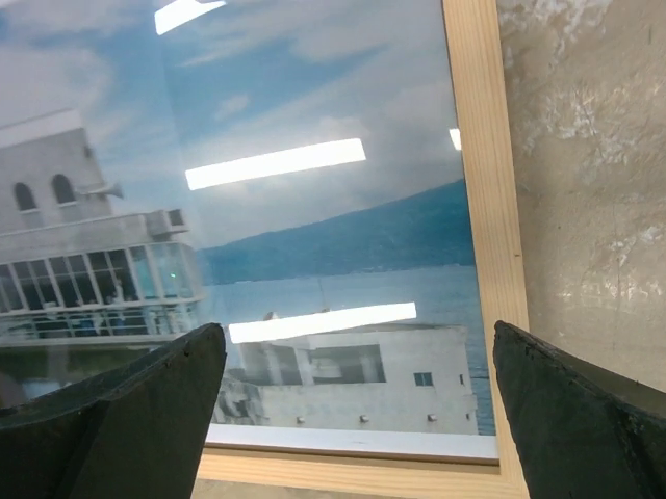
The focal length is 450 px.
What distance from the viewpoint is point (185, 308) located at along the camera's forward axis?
29.2cm

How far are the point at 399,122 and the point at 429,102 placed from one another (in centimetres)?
1.7

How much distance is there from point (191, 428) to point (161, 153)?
0.617ft

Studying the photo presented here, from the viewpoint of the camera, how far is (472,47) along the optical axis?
0.19 meters

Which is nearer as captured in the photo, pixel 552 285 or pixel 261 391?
pixel 552 285

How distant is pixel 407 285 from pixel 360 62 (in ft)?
0.36

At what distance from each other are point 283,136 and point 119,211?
0.12 meters

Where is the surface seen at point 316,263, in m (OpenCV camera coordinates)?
(-0.008, 0.008, 0.248)

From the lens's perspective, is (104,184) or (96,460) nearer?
(96,460)

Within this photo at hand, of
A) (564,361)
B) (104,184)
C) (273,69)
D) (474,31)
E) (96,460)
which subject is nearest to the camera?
(96,460)

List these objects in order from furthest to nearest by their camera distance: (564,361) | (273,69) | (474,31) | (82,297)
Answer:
(82,297)
(273,69)
(474,31)
(564,361)

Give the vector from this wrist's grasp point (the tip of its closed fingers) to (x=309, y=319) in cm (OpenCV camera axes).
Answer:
(-2.1, 1.2, 11.2)

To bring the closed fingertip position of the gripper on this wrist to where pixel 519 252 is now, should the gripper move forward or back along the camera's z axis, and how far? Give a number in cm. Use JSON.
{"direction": "forward", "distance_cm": 4.5}

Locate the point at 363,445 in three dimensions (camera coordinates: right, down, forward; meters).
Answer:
(0.018, 0.116, 0.265)

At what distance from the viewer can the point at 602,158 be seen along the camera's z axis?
0.19m

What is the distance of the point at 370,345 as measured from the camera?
249mm

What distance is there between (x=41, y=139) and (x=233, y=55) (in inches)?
5.89

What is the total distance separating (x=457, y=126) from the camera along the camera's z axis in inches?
7.96

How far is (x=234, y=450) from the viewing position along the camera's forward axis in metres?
0.30

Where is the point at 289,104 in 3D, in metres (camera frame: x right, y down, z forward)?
(-0.021, -0.073, 0.230)

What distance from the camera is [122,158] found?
0.28 m

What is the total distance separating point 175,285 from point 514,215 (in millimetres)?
206

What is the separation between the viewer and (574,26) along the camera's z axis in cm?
17.8

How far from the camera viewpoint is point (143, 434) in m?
0.09

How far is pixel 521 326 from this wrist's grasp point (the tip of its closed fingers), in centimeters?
9.5

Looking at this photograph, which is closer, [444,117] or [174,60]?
[444,117]

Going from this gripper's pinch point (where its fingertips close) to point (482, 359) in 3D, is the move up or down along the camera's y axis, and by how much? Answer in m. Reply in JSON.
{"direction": "down", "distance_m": 0.026}
